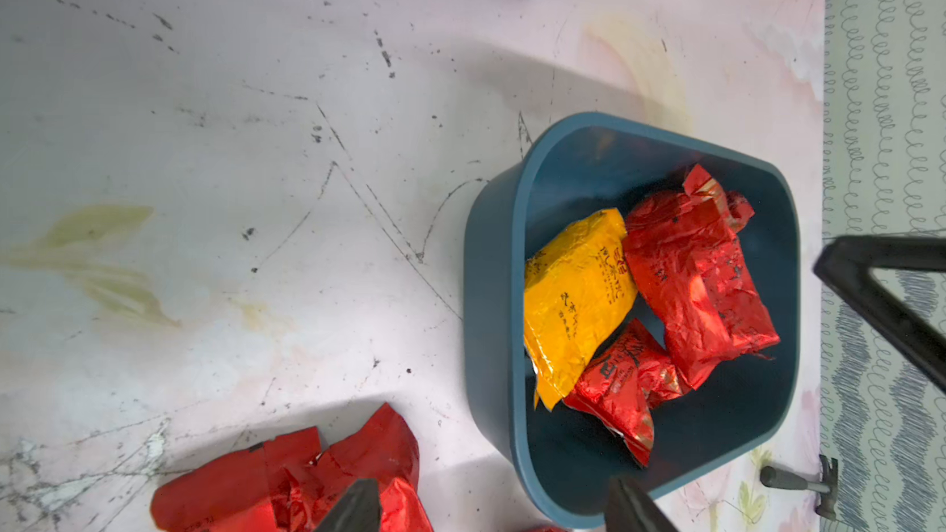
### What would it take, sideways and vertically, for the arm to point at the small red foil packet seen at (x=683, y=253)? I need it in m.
Right by 0.107 m, up by 0.006 m.

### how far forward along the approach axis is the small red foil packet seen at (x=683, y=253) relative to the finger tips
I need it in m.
~0.136 m.

